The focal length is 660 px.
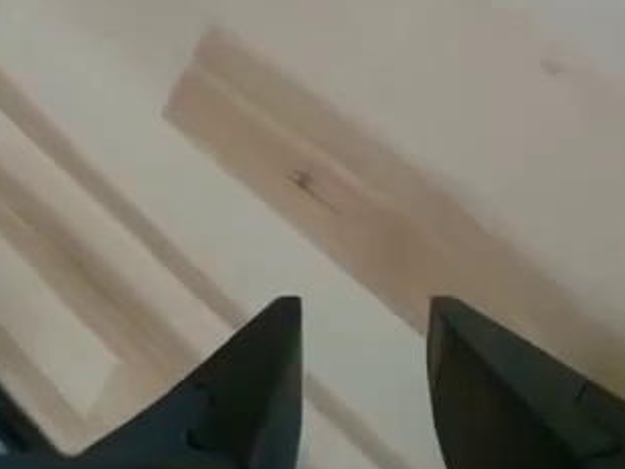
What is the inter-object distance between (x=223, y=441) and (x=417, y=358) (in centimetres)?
14.8

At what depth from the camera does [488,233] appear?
0.622 feet

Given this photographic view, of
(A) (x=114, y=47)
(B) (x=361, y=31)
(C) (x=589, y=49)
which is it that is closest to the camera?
(C) (x=589, y=49)

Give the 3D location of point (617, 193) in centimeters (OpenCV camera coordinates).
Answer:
(8.1, -1.1, 17.5)

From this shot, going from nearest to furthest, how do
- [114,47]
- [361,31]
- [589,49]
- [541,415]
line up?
[541,415] < [589,49] < [361,31] < [114,47]

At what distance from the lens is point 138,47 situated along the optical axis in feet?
0.76

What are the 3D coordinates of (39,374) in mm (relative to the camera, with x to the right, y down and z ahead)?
(-112, 58, 269)

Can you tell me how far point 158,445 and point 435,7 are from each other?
16.2 cm

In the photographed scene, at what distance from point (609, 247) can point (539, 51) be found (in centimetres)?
5.7

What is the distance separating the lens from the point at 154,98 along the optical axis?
0.760ft

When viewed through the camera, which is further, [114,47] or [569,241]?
[114,47]

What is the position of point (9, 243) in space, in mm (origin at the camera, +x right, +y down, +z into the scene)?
(-126, 4, 269)

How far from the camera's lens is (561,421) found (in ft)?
0.22

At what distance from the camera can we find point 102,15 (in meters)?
0.24

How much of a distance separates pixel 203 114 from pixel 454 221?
0.09 metres

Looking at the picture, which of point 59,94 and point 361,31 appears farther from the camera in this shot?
point 59,94

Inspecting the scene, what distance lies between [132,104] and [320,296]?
98 millimetres

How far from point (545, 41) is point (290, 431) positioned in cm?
13.7

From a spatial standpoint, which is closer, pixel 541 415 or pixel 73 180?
pixel 541 415

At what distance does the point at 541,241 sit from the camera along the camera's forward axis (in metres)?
0.18

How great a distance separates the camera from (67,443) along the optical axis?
266 mm

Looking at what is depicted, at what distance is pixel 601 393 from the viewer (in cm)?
7.3

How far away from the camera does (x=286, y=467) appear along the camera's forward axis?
85mm
